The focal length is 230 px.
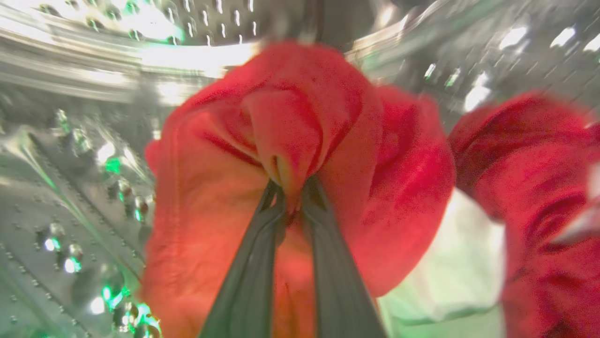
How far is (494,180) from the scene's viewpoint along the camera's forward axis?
0.135 m

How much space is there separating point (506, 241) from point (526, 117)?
0.252 ft

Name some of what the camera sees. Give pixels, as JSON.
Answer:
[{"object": "drum", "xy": [61, 197]}, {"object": "red garment", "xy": [337, 122]}]

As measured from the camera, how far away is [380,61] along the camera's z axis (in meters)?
0.240

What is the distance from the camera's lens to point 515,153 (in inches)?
5.10

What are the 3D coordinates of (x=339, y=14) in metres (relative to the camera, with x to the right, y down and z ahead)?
(0.038, -0.136, 0.209)

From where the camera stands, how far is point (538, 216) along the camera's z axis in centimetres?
11.9

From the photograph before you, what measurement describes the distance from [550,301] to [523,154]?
3.00 inches

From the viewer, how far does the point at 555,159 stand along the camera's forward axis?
0.120m

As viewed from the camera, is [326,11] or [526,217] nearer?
[526,217]

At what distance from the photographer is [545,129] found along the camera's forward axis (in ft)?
0.417

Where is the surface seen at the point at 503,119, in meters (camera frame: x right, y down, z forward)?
(0.134, -0.029, 0.147)

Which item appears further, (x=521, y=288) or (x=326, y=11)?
(x=326, y=11)

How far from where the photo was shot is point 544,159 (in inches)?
4.82

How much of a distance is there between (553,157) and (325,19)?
198 millimetres

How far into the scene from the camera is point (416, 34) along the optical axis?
0.748 ft

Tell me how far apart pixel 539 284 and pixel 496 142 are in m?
0.083
